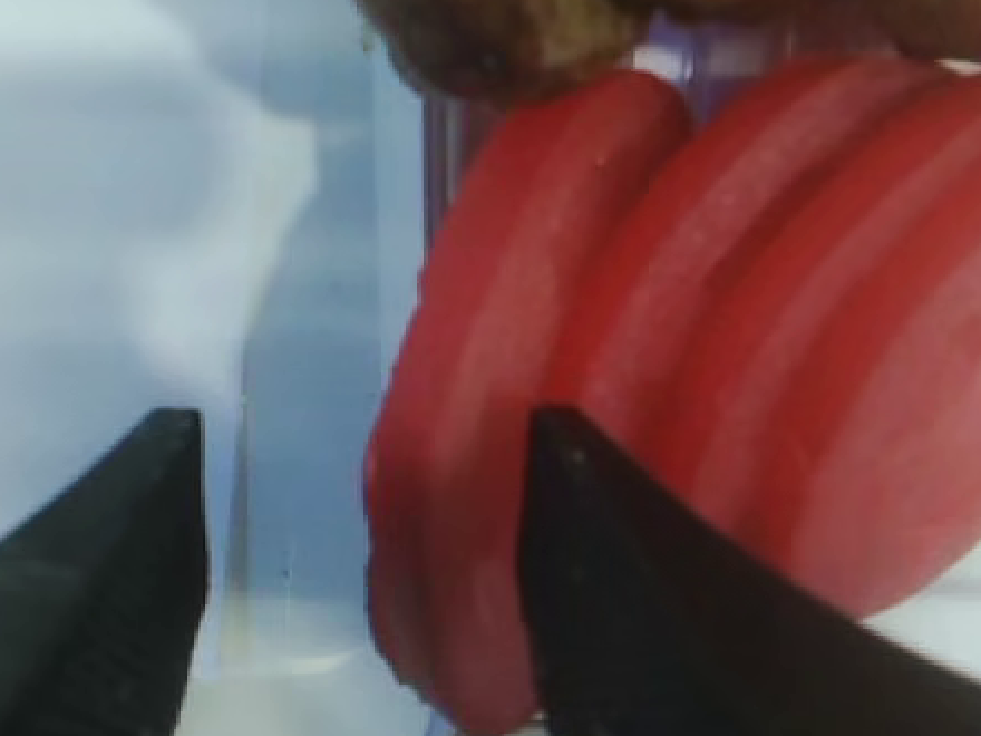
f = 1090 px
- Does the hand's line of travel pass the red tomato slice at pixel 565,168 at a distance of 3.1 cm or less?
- No.
